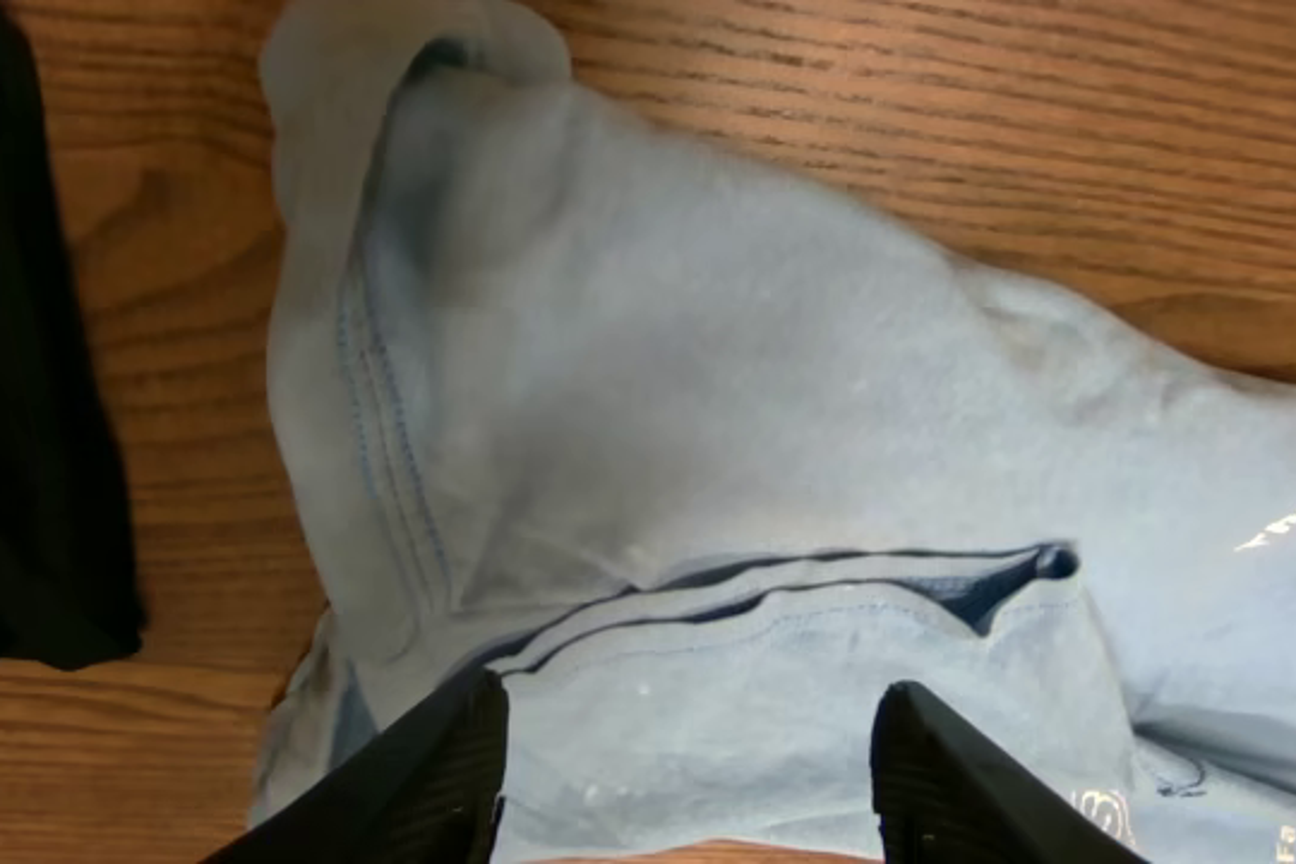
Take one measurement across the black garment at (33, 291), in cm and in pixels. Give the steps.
Real size ≈ 12.1 cm
Endpoints: (33, 68), (33, 658)
Size in pixels = 658 − 68 = 590 px
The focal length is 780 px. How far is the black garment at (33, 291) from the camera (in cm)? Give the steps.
Depth = focal length × real size ÷ size in pixels = 780 × 12.1 ÷ 590 = 16.0 cm
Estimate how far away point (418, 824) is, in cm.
6.7
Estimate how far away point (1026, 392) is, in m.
0.166
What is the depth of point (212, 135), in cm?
14.8
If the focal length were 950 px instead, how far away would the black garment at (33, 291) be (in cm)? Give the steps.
Depth = focal length × real size ÷ size in pixels = 950 × 12.1 ÷ 590 = 19.5 cm
